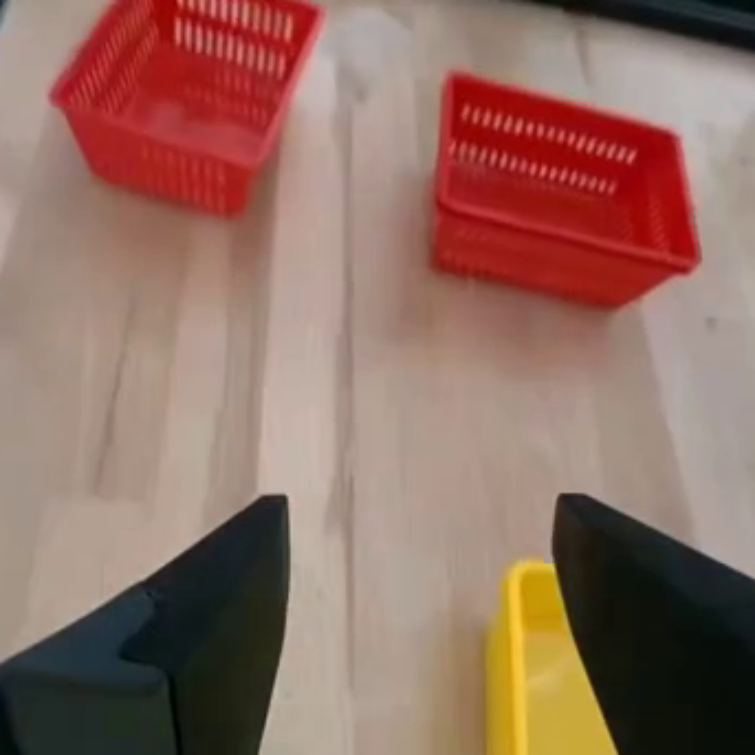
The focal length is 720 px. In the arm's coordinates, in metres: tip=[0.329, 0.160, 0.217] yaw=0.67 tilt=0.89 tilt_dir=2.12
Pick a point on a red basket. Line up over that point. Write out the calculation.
Red basket: pixel (562, 179)
Where the gripper would land: (302, 706)
Error right in the picture ≈ 0.160 m
Error up in the picture ≈ 0.324 m
Picture right, in the arm's axes = (cos(yaw), sin(yaw)) = (cos(0.67), sin(0.67)) = (0.784, 0.621)
Picture up, in the arm's axes = (-sin(yaw), cos(yaw)) = (-0.621, 0.784)
Move = error right * picture right + error up * picture up = 0.160 * (0.784, 0.621) + 0.324 * (-0.621, 0.784) = (-0.076, 0.353) m
Goal = tip + move = (0.329, 0.160) + (-0.076, 0.353) = (0.253, 0.513) m
Distance to move = sqrt((-0.076)^2 + 0.353^2) = 0.361 m
Already lined up (within 0.02 m)? 0.361 >= 0.02, so no
